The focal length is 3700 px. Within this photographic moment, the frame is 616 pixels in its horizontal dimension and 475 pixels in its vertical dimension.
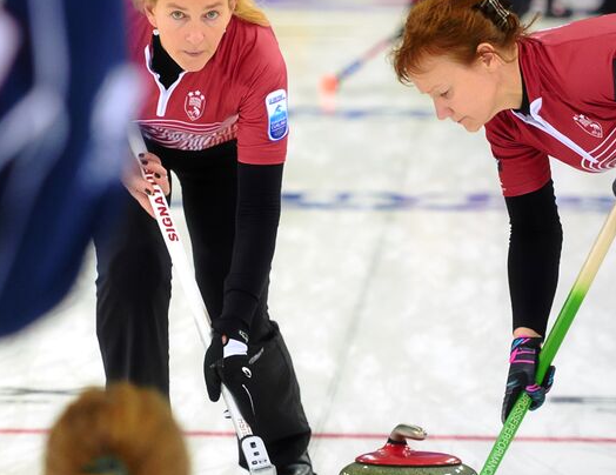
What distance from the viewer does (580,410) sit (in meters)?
9.36

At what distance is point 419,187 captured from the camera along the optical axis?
14619 millimetres

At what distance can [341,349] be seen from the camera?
10455mm

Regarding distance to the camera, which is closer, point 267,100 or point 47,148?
point 47,148

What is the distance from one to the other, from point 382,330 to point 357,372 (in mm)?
748

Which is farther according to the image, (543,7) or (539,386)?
(543,7)

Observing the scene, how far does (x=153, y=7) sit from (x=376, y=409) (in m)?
2.20

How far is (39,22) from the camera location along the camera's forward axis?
188 centimetres

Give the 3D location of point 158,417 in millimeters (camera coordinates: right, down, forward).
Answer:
(-158, 191, 3907)

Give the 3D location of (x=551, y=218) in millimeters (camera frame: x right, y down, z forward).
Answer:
(493, -39, 7495)

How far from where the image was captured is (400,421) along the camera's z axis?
9225mm

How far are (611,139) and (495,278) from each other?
4.70 metres

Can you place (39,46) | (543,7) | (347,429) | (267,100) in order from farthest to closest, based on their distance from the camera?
(543,7), (347,429), (267,100), (39,46)

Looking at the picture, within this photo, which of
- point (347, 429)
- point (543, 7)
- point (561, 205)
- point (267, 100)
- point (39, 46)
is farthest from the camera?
point (543, 7)

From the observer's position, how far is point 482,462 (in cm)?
856

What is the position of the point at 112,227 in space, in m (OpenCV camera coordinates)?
(-0.12, -0.01, 2.18)

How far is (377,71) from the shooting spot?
2031 centimetres

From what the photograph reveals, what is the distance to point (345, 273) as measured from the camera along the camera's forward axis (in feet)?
39.6

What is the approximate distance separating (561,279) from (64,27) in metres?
10.0

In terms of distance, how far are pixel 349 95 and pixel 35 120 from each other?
1681cm

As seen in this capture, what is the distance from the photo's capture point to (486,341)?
10.6m

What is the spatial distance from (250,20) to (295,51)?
1301 cm

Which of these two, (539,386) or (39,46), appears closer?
(39,46)
